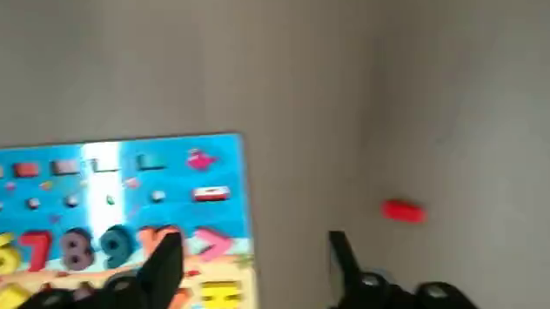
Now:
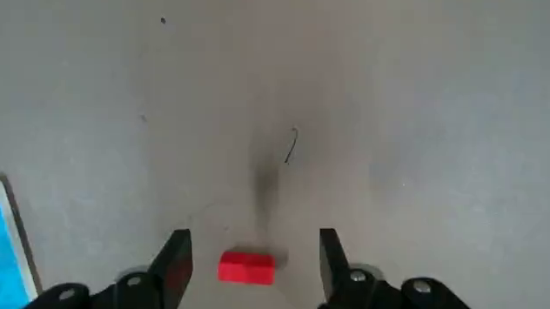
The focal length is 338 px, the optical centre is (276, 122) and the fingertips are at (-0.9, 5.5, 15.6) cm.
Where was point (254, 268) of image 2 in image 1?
[408, 210]
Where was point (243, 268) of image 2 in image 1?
[400, 210]
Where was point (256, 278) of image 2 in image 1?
[411, 217]
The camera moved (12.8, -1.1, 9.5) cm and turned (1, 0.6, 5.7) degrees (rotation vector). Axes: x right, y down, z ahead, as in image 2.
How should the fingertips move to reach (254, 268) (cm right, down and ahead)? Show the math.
In image 1: (408, 210)
Lens distortion: small
Corrected for the turn = (408, 210) rotated by (-1, -0.6, -5.7) degrees = (413, 203)
Disparity in x = 413 − 254 = 159 px
Pixels from centre = 413 − 276 = 137 px
Depth = (focal length × move right − pixels from centre × move ahead) ÷ disparity = (338 × 12.8 − 137 × 9.5) ÷ 159 = (4326.4 − 1301.5) ÷ 159 = 3024.9 ÷ 159 = 19.0 cm
Right of the camera = (x − centre x) × depth ÷ focal length = (254 − 276) × 19.0 ÷ 338 = -1.2 cm
Down from the camera = (y − centre y) × depth ÷ focal length = (268 − 122) × 19.0 ÷ 338 = 8.2 cm
Offset = (right, down, depth) − fingertips = (-1.2, 8.2, 19.0) − (-0.9, 5.5, 15.6) = (-0.3, 2.7, 3.4) cm
Between the fingers? no
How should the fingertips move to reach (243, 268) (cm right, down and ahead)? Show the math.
In image 1: (400, 210)
Lens distortion: small
Corrected for the turn = (400, 210) rotated by (-1, -0.6, -5.7) degrees = (405, 203)
Disparity in x = 405 − 243 = 162 px
Pixels from centre = 405 − 276 = 129 px
Depth = (focal length × move right − pixels from centre × move ahead) ÷ disparity = (338 × 12.8 − 129 × 9.5) ÷ 162 = (4326.4 − 1225.5) ÷ 162 = 3100.9 ÷ 162 = 19.1 cm
Right of the camera = (x − centre x) × depth ÷ focal length = (243 − 276) × 19.1 ÷ 338 = -1.9 cm
Down from the camera = (y − centre y) × depth ÷ focal length = (268 − 122) × 19.1 ÷ 338 = 8.3 cm
Offset = (right, down, depth) − fingertips = (-1.9, 8.3, 19.1) − (-0.9, 5.5, 15.6) = (-1.0, 2.8, 3.5) cm
Between the fingers? no
